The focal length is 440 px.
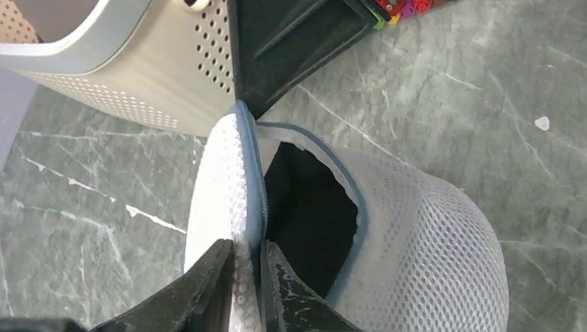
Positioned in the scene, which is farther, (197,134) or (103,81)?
(197,134)

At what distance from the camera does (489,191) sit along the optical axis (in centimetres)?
31.8

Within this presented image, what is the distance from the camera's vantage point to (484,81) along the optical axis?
1.128 feet

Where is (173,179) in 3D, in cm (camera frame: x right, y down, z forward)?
(-12.6, 1.4, 45.1)

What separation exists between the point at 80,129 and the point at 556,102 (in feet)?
1.675

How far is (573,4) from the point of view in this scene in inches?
13.14

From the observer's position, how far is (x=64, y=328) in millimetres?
34

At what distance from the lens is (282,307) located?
0.086m

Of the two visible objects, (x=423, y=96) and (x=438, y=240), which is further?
(x=423, y=96)

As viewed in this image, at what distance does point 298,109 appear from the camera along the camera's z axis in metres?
0.409

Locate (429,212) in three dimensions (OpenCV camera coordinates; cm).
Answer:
(6.3, 2.2, 20.6)

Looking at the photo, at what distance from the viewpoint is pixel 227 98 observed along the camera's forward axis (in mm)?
377

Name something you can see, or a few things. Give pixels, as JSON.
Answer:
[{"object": "bra", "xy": [309, 218]}]

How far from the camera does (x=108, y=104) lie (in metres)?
0.405

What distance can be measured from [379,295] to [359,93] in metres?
0.237

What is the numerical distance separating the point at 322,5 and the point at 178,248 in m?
0.304

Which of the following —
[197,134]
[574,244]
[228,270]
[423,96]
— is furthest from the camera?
[197,134]

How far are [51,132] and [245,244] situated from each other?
1.765 ft
